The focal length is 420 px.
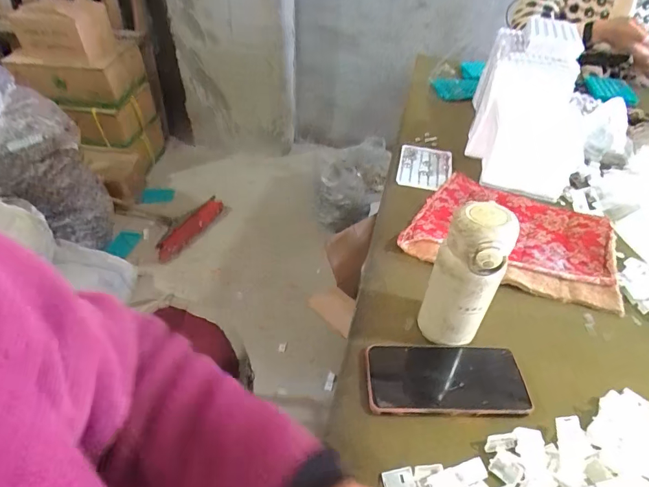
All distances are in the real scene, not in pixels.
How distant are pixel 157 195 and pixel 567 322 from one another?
1.886 m

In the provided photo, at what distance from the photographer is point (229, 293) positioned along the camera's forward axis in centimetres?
155.9

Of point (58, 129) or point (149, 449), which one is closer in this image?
point (149, 449)

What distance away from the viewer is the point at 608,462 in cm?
38.0

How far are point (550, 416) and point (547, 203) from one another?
39.5 cm

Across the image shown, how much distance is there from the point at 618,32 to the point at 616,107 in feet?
1.664

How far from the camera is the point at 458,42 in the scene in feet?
5.860

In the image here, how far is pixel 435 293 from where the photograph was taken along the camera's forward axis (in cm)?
44.4

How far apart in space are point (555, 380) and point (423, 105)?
0.664 meters

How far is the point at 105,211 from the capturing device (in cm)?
158.9

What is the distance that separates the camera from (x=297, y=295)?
4.815 ft

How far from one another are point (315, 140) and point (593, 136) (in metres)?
1.705

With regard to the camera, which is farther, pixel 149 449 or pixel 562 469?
pixel 562 469

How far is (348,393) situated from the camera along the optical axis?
435 mm

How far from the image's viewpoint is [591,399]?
441mm

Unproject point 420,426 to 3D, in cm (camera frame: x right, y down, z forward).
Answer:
(9.5, 18.1, 41.7)

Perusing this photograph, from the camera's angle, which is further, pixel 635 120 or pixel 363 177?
pixel 363 177

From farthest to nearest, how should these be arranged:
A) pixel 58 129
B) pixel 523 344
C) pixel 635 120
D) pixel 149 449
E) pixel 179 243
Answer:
pixel 179 243, pixel 58 129, pixel 635 120, pixel 523 344, pixel 149 449

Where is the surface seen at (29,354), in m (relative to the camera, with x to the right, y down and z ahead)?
(-0.125, 0.047, 0.178)

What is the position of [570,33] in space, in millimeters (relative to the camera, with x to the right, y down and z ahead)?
(442, -376, 755)

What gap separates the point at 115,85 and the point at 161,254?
75.4 centimetres

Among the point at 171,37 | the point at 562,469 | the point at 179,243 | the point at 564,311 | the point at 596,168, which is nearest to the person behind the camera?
the point at 562,469

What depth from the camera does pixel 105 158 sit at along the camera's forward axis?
1.853 m
